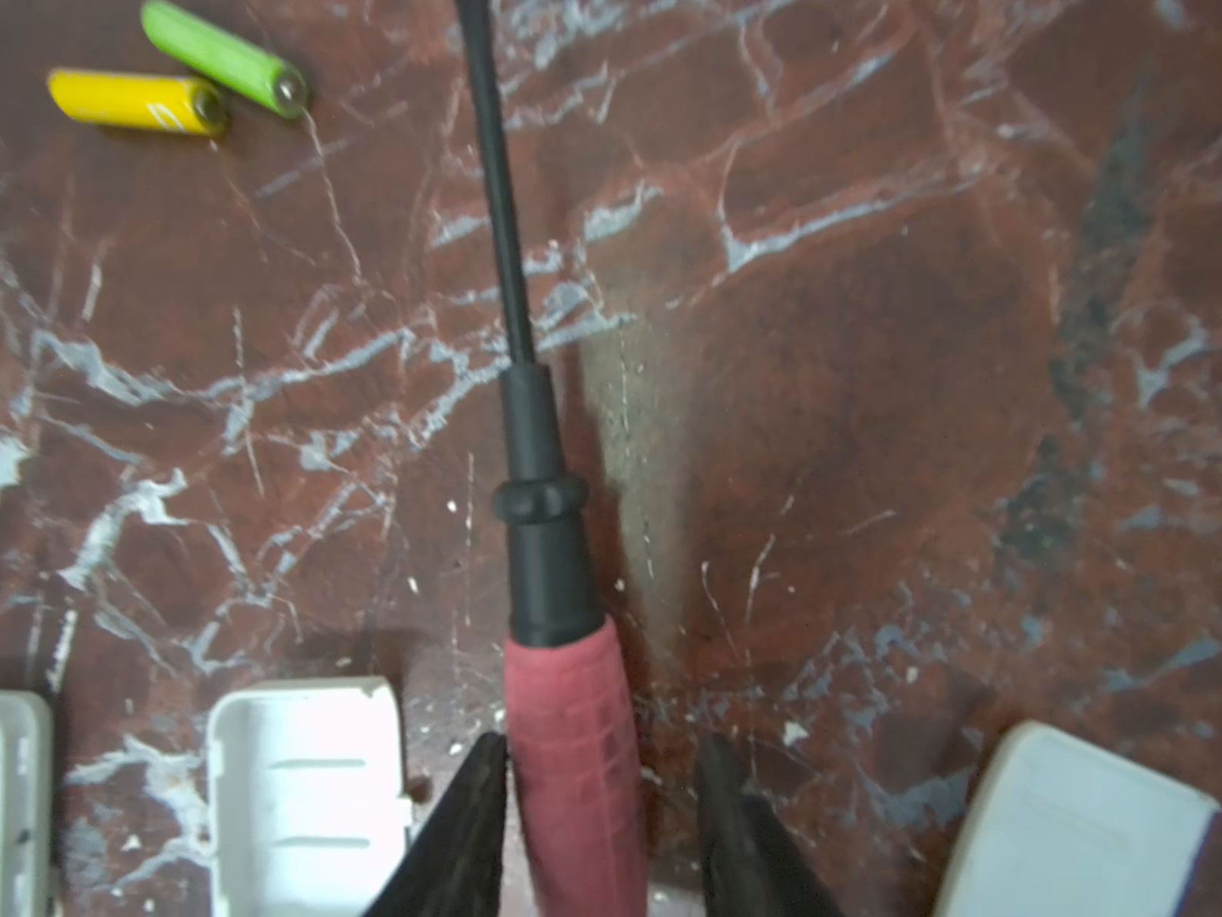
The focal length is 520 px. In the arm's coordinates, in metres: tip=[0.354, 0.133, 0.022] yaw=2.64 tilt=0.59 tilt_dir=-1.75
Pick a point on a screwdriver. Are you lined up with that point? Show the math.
Screwdriver: at (570, 714)
Going straight down, the gripper lands at: (588, 758)
Error right in the image: about 0.000 m
Error up in the image: about 0.011 m
Image right, in the arm's axes = (cos(yaw), sin(yaw)) = (cos(2.64), sin(2.64)) = (-0.877, 0.481)
Image up, in the arm's axes = (-sin(yaw), cos(yaw)) = (-0.481, -0.877)
Move = error right * image right + error up * image up = 0.000 * (-0.877, 0.481) + 0.011 * (-0.481, -0.877) = (-0.005, -0.010) m
New position = tip + move = (0.354, 0.133) + (-0.005, -0.010) = (0.349, 0.123) m
Length of the move = sqrt((-0.005)^2 + (-0.010)^2) = 0.011 m
Lined up (within 0.02 m)? 0.011 < 0.02, so yes
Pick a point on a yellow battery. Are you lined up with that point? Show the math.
Yellow battery: at (127, 100)
Going straight down, the gripper lands at: (588, 758)
Error right in the image: about -0.114 m
Error up in the image: about 0.135 m
Image right, in the arm's axes = (cos(yaw), sin(yaw)) = (cos(2.64), sin(2.64)) = (-0.877, 0.481)
Image up, in the arm's axes = (-sin(yaw), cos(yaw)) = (-0.481, -0.877)
Move = error right * image right + error up * image up = -0.114 * (-0.877, 0.481) + 0.135 * (-0.481, -0.877) = (0.035, -0.173) m
New position = tip + move = (0.354, 0.133) + (0.035, -0.173) = (0.389, -0.040) m
Length of the move = sqrt(0.035^2 + (-0.173)^2) = 0.177 m
Lined up (within 0.02 m)? 0.177 >= 0.02, so no
